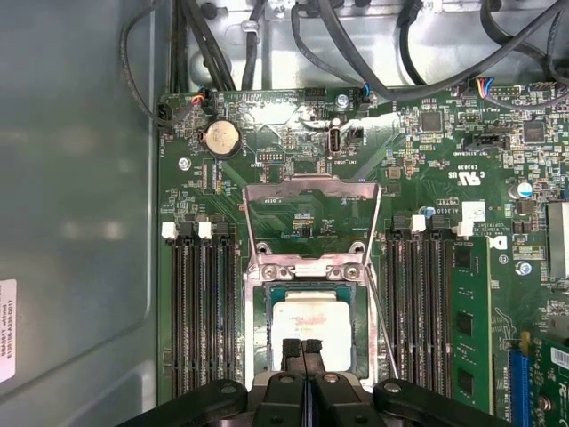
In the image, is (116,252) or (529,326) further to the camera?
(529,326)

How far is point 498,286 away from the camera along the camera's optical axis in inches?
7.82

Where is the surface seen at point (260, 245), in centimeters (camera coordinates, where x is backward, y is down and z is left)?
(-20.6, 1.7, 1.2)

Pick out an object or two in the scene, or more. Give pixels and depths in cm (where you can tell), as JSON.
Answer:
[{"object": "chip", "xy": [308, 332], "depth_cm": 19.4}, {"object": "socket", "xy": [308, 269], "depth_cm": 19.9}, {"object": "thin wire lever", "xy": [384, 334]}, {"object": "cover plate", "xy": [308, 187]}]

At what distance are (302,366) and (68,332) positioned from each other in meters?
0.090

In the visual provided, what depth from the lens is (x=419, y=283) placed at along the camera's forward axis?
199 millimetres

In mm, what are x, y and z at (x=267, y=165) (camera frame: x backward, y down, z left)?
(-209, -31, 9)

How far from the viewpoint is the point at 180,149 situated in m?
0.212

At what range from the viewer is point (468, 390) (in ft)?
0.584

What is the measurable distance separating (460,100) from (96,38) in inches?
7.59

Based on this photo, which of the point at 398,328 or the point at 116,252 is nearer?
the point at 116,252

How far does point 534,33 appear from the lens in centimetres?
20.2

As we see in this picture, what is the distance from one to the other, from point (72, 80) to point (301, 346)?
0.472ft

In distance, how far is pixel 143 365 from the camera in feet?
0.644

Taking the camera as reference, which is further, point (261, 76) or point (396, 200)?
point (261, 76)

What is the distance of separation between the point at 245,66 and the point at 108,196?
0.403ft

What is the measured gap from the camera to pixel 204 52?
225 millimetres

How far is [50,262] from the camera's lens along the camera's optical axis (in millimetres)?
124
